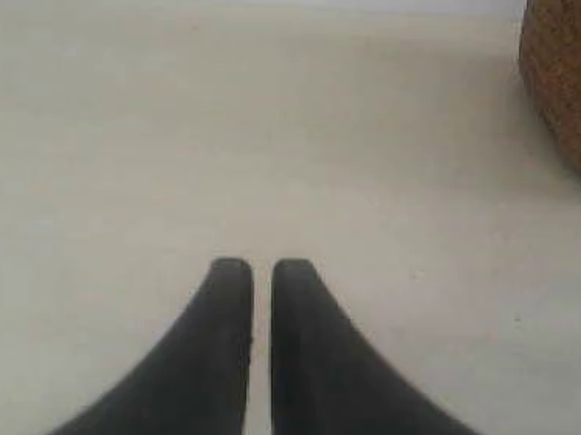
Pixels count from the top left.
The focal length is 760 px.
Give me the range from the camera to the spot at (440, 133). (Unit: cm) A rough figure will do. 50
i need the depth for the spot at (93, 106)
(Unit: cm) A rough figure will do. 52
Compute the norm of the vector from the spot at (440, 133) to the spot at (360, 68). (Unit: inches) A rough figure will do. 4
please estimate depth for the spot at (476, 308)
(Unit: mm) 372
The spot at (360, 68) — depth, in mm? 578
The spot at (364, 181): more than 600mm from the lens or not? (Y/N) N
